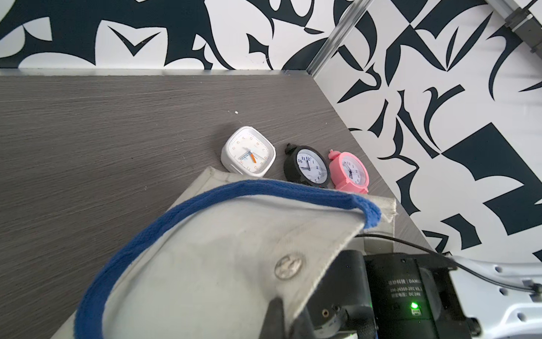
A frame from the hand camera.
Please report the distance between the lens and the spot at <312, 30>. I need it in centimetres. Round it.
75 centimetres
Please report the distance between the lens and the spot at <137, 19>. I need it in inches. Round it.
18 inches
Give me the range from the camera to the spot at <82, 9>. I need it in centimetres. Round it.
39 centimetres
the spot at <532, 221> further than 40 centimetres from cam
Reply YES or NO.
YES
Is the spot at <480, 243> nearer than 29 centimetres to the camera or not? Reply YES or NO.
NO
